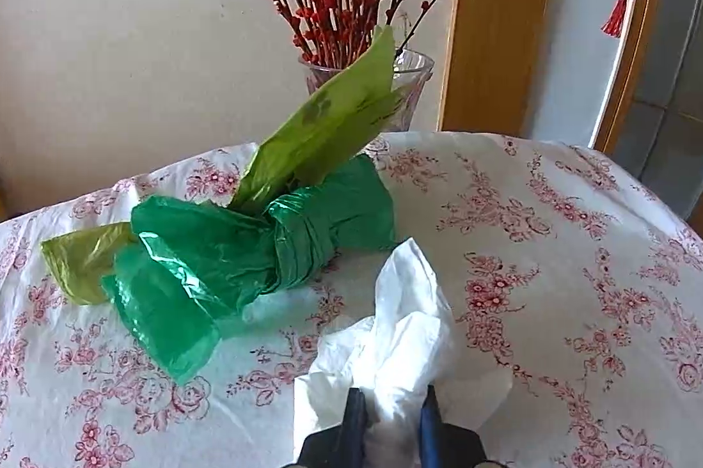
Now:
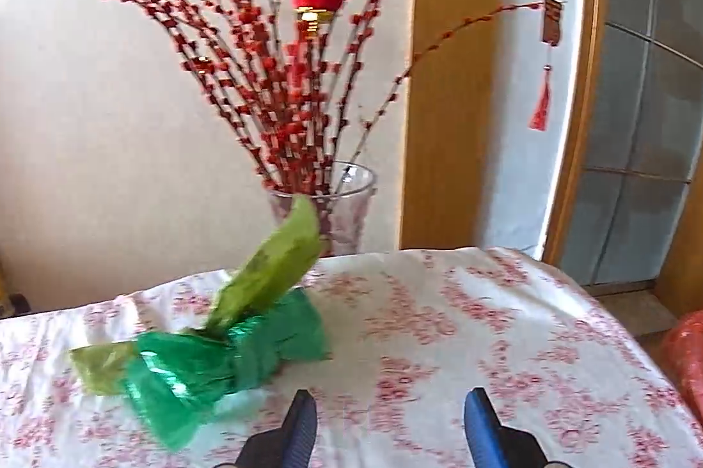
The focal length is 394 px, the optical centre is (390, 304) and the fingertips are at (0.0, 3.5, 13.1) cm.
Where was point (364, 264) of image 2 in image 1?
[435, 142]
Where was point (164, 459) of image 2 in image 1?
[167, 392]
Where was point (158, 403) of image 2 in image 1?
[161, 308]
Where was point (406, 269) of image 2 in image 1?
[484, 154]
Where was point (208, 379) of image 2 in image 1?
[237, 271]
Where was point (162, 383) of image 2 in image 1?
[167, 277]
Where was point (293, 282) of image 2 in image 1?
[357, 147]
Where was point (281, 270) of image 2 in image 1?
[344, 127]
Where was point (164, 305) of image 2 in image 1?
[175, 186]
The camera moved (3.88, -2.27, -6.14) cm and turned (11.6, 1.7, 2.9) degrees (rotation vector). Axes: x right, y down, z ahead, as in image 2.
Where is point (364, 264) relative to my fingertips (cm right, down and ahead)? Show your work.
Match in image 1: (435, 142)
Lens distortion: small
Corrected for the turn = (435, 142) rotated by (-11.6, -1.7, -2.9) degrees = (415, 228)
Parallax in x = 415 - 364 = 51 px
Pixels from centre = 415 - 390 = 25 px
Depth = (focal length * move right - pixels from centre * move ahead) / parallax = (394 * 3.88 - 25 * (-6.14)) / 51 = (1528.72 - (-153.5)) / 51 = 1682.22 / 51 = 33.0 cm
Right of the camera = (x - centre x) * depth / focal length = (364 - 390) * 33.0 / 394 = -2.2 cm
Down from the camera = (y - centre y) * depth / focal length = (264 - 304) * 33.0 / 394 = -3.4 cm
From the fingertips = (right, down, depth) - fingertips = (-2.2, -3.4, 33.0) - (0.0, 3.5, 13.1) = (-2.2, -6.9, 19.9) cm
Between the fingers? no
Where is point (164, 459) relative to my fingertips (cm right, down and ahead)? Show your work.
Match in image 1: (167, 392)
Lens distortion: too large to triangulate
Depth by eye: about 18.2 cm
Right of the camera: about -12.7 cm
Down from the camera: about 8.7 cm
From the fingertips = (right, down, depth) - fingertips = (-12.7, 8.7, 18.2) - (0.0, 3.5, 13.1) = (-12.7, 5.2, 5.1) cm
Between the fingers? no
